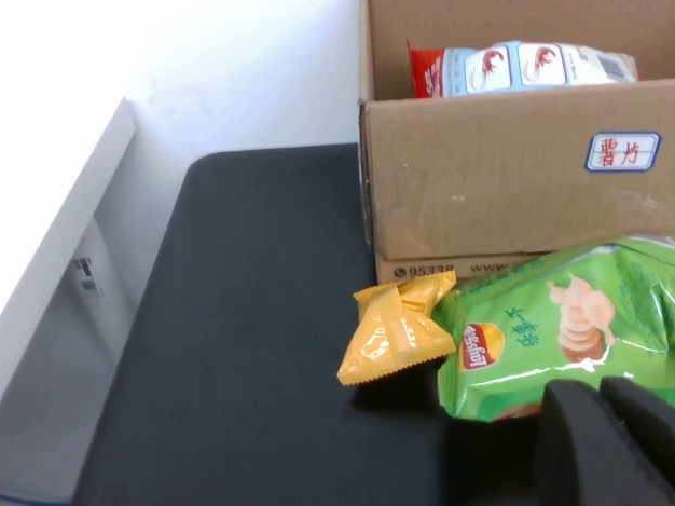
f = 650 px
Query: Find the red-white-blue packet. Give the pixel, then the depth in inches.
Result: [510, 69], 18in
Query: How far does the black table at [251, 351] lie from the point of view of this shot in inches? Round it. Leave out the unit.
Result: 17
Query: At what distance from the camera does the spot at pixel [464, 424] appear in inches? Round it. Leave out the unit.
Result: 14
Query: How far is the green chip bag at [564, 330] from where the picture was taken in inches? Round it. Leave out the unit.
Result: 14
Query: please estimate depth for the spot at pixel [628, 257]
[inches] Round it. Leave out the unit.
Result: 14
